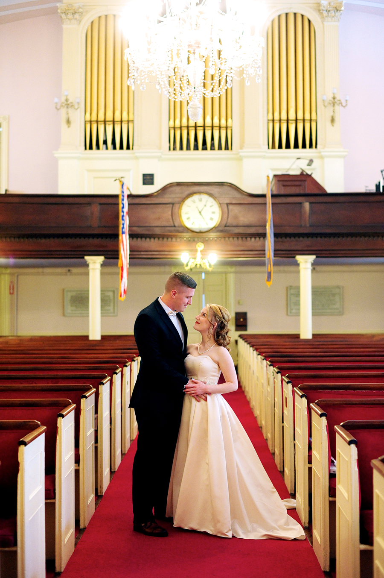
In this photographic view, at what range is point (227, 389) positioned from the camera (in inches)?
114

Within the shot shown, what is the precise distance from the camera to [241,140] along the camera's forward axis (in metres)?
10.4

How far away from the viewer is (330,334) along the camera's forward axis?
10.5 metres

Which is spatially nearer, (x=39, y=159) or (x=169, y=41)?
(x=169, y=41)

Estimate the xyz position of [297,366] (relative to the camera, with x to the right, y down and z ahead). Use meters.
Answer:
(0.97, 0.71, 4.52)

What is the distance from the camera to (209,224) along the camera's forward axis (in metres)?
8.52

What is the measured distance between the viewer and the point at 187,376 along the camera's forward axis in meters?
3.07

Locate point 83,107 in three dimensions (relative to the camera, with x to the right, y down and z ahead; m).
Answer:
(-2.31, -3.87, 10.43)

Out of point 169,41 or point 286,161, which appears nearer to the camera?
point 169,41

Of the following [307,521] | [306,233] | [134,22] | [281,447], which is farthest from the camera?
[306,233]

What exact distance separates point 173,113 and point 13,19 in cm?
455

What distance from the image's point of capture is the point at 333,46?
10266 mm

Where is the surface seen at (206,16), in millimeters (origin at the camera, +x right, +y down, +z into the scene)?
(194, -3595, 6457)

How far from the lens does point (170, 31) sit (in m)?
6.86

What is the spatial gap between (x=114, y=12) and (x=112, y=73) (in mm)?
1328

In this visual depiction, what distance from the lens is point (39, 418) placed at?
9.36 ft

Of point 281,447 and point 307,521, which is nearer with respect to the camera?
point 307,521

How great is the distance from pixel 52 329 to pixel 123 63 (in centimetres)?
596

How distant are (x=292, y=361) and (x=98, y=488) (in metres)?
2.44

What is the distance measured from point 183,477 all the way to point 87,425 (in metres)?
0.81

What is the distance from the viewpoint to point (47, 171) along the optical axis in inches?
432

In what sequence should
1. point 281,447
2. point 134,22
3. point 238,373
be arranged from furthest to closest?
point 238,373
point 134,22
point 281,447

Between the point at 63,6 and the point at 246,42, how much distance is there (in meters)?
5.50
